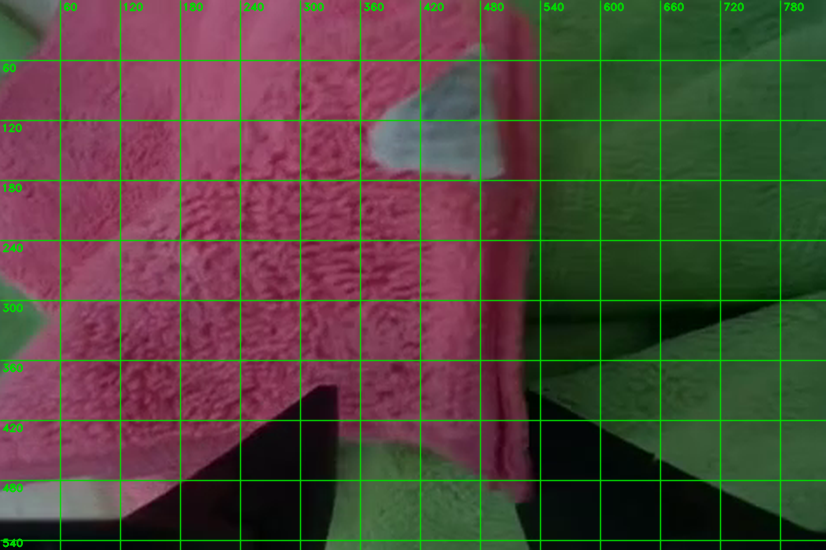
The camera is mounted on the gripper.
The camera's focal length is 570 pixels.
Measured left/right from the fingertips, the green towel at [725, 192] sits 0.051 metres to the right.
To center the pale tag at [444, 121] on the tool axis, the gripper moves 0.001 metres to the right and 0.054 metres up.
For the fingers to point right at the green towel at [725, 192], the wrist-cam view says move up.
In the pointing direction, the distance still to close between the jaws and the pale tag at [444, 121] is 0.006 metres.
